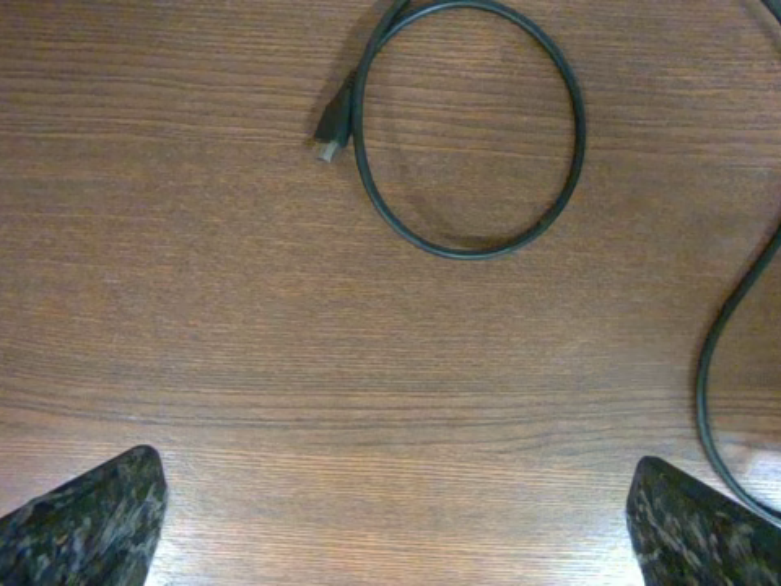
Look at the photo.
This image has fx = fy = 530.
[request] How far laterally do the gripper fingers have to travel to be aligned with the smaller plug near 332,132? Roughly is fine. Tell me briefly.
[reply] From here, 42mm left.
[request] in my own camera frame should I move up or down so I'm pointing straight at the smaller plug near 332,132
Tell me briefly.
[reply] It's up.
